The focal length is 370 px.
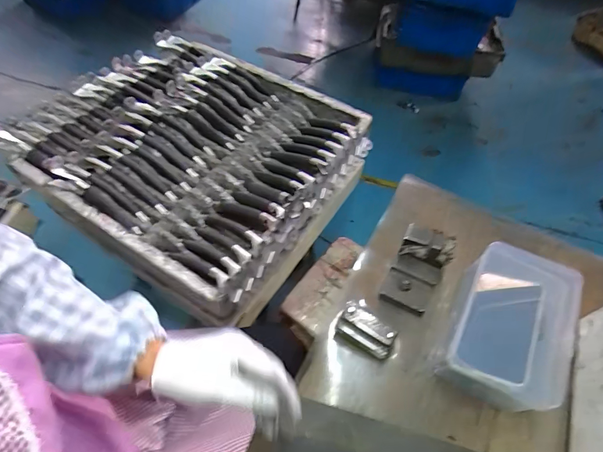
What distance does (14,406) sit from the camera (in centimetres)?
25.4

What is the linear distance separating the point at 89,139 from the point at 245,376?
636mm

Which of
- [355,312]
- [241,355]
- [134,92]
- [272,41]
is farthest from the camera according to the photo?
[272,41]

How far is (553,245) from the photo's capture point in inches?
22.10

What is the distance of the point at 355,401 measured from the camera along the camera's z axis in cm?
44.3

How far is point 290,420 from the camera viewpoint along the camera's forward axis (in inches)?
12.58

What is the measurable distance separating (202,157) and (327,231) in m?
0.856

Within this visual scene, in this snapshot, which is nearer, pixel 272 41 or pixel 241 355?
pixel 241 355

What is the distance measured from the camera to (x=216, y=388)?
317 mm

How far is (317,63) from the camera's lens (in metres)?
2.156

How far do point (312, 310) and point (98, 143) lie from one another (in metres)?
0.600

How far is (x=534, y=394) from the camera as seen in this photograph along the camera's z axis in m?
0.374

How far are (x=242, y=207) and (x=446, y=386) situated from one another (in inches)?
17.59

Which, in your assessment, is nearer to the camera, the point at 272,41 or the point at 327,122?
the point at 327,122

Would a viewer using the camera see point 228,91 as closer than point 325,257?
Yes

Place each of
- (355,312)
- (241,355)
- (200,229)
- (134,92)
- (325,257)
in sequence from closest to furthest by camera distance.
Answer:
(241,355), (355,312), (200,229), (134,92), (325,257)

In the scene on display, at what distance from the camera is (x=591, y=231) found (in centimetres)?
169.7

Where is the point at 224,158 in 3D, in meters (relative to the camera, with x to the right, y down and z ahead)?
(-0.162, -0.142, 0.781)

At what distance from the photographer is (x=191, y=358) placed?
0.333m

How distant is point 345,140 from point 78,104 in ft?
1.914

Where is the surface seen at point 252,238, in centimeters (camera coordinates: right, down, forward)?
(-8.4, 2.2, 63.2)

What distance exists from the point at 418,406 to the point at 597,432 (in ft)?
0.593

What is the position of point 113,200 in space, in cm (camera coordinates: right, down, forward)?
(-35.4, -4.8, 70.2)
